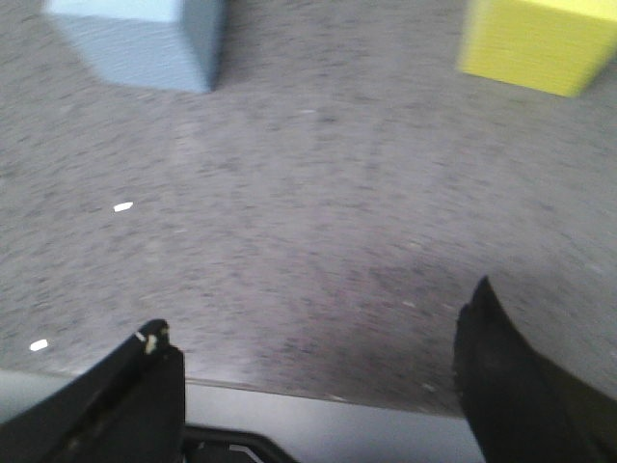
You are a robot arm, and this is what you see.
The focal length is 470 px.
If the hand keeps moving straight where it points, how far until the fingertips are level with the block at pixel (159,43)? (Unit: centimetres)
14.9 centimetres
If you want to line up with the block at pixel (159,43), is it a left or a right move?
left
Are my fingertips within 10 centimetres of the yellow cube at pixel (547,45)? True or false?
false
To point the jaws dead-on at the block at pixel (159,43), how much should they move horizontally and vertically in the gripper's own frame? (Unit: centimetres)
left: 7.5 centimetres and up: 7.0 centimetres
